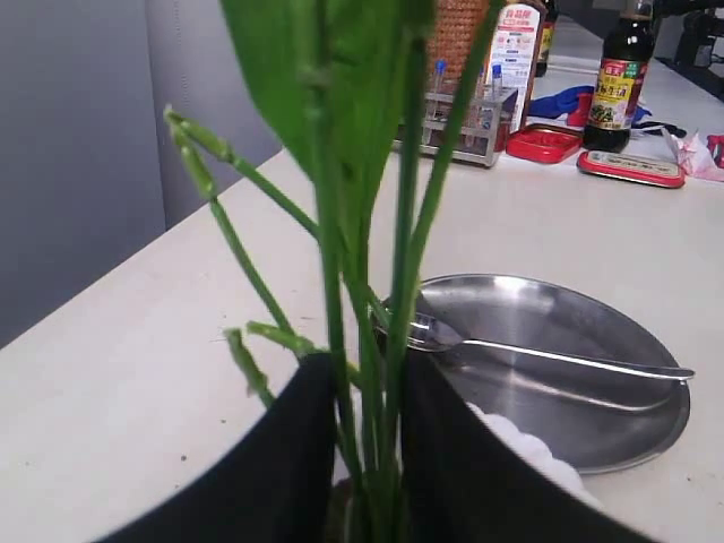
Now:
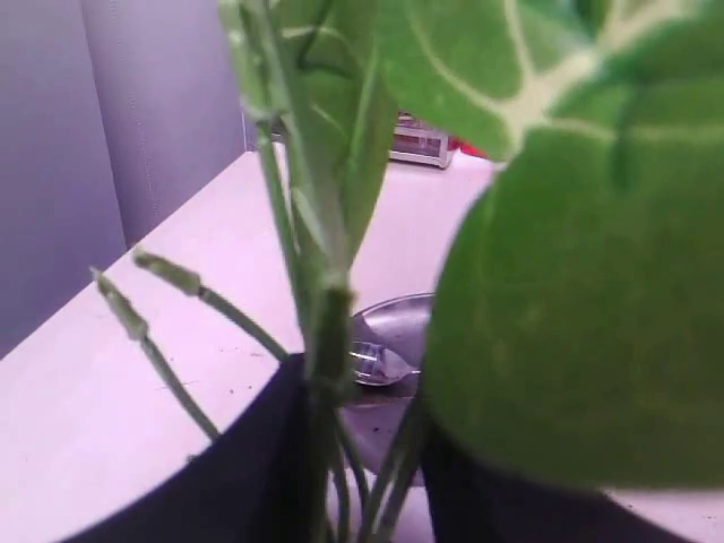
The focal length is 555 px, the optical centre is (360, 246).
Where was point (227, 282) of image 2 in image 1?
[278, 254]
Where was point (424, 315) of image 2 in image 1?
[476, 293]
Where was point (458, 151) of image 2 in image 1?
[504, 152]
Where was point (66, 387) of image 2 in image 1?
[123, 333]
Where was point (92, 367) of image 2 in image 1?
[148, 318]
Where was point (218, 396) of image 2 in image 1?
[272, 353]
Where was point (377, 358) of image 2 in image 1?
[429, 327]
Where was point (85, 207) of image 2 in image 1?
[132, 189]
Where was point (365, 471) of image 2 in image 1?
hidden
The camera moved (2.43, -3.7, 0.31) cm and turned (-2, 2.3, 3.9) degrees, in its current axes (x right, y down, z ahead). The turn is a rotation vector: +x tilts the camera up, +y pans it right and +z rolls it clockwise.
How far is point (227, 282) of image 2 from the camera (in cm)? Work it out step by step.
Match in image 1: (278, 254)
Lens distortion: small
Without the rotation = (278, 254) rotated by (2, -2.3, -3.9) degrees = (255, 241)
Shift in y = 241 - 282 = -41 px
Pixels from centre = 241 - 246 = -5 px
Depth = (focal length * move down - pixels from centre * move ahead) / shift = (555 * (-3.7) - (-5) * 0.31) / (-41) = (-2053.5 - (-1.55)) / (-41) = -2051.95 / (-41) = 50.0 cm
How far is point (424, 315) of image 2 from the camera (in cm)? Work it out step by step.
Match in image 1: (476, 293)
Lens distortion: small
Without the rotation = (476, 293) rotated by (2, -2.3, -3.9) degrees = (455, 266)
Shift in y = 266 - 315 = -49 px
Pixels from centre = 266 - 246 = 20 px
Depth = (focal length * move down - pixels from centre * move ahead) / shift = (555 * (-3.7) - 20 * 0.31) / (-49) = (-2053.5 - 6.2) / (-49) = -2059.7 / (-49) = 42.0 cm
